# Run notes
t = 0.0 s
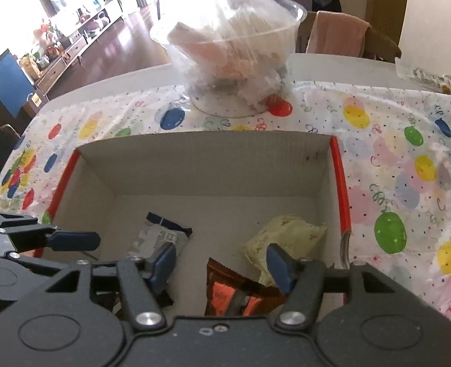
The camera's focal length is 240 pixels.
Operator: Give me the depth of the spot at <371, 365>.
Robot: 3.4 centimetres
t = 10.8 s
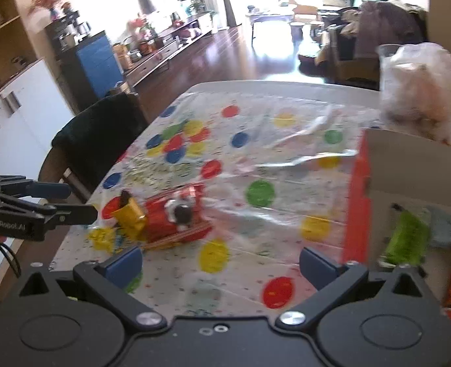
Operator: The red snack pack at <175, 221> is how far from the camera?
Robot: 32.4 centimetres
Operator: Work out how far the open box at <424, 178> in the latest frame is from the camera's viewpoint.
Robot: 27.3 centimetres
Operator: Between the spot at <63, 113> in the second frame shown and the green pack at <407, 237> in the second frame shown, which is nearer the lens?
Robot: the green pack at <407, 237> in the second frame shown
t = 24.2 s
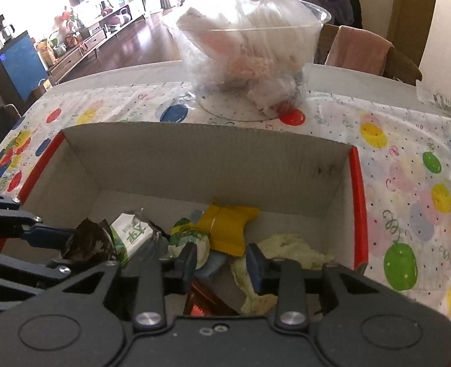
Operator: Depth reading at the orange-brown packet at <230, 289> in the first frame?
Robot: 19.9 centimetres
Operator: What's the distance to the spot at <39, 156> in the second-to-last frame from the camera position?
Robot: 150.4 centimetres
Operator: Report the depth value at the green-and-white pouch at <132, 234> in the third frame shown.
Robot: 20.7 centimetres
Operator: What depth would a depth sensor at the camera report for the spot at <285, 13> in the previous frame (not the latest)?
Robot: 271.8 centimetres
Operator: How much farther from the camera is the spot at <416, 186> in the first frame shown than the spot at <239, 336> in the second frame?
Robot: 21.5 centimetres
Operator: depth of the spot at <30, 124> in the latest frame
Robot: 44.8 centimetres
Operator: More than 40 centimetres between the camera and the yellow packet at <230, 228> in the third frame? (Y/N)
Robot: N
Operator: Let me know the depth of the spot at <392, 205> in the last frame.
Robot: 24.1 centimetres
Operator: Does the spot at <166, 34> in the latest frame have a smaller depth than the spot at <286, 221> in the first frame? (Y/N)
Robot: N
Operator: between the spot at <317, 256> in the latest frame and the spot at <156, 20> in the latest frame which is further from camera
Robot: the spot at <156, 20> in the latest frame
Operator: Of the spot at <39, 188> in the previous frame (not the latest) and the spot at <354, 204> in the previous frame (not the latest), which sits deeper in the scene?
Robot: the spot at <354, 204> in the previous frame (not the latest)
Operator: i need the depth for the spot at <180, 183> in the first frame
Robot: 29.1 centimetres
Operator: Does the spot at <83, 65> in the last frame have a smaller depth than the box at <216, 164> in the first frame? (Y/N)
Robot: N
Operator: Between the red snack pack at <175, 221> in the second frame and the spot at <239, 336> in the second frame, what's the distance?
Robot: 28.3 centimetres
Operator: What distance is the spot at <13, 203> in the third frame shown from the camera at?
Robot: 13.4 centimetres
